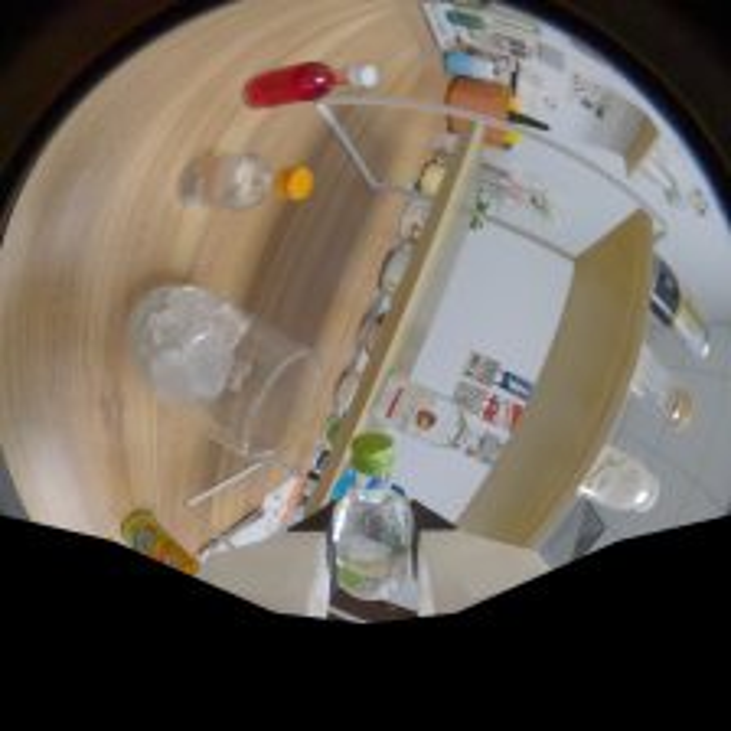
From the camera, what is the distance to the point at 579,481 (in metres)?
0.145

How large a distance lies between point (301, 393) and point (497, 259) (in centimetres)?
201.0

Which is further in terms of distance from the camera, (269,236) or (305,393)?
(269,236)

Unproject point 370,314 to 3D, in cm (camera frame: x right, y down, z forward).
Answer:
(1.1, -11.8, 63.5)

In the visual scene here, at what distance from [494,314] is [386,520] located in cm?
195.7

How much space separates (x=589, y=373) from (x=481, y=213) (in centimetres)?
25.4

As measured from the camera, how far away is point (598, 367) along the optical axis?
0.172 meters

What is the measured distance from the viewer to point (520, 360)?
1.770m

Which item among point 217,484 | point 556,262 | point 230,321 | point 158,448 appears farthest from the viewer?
point 556,262

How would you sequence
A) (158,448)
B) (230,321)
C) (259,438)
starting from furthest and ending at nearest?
1. (158,448)
2. (259,438)
3. (230,321)

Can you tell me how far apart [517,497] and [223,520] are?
427mm

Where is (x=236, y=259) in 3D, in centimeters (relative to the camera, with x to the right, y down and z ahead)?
(-11.4, -9.6, 22.1)

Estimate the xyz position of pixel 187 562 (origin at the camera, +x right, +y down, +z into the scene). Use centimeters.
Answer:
(-16.5, 18.1, 17.4)

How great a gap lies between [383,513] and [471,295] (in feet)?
6.417

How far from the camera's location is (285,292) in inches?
12.35

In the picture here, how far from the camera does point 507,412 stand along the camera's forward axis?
5.991 feet

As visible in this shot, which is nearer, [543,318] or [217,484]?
[217,484]

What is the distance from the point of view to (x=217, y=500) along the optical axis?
0.341 meters

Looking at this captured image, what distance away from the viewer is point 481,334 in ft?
6.022

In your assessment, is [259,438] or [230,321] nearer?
[230,321]

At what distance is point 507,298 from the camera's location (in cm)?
175.9

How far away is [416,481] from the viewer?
2054mm

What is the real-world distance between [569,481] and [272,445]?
200 mm
